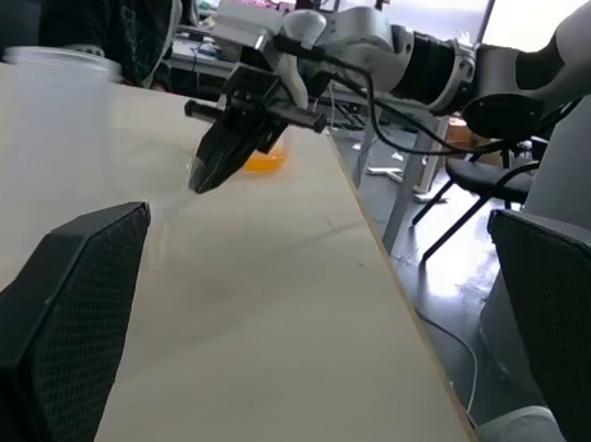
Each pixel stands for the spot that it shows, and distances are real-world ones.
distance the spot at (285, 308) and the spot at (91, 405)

around 24.8 cm

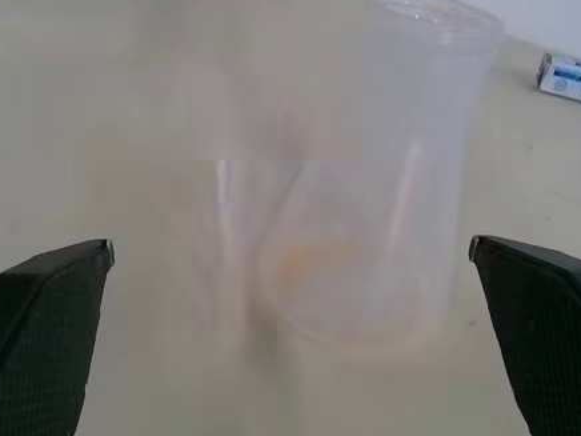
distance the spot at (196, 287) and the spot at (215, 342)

around 3.4 cm

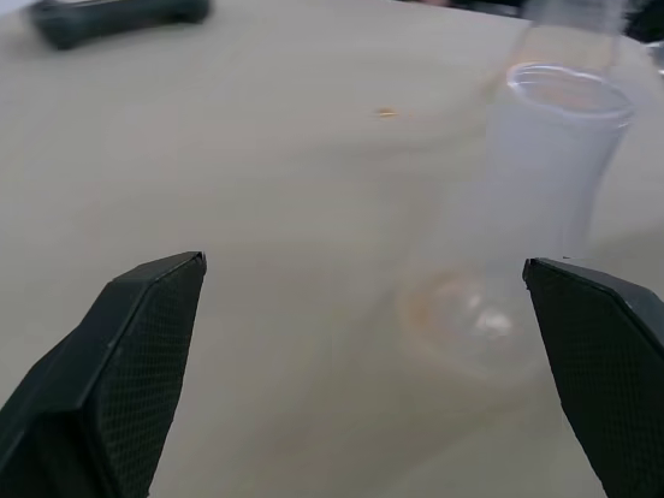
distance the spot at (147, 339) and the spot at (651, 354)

around 7.1 cm

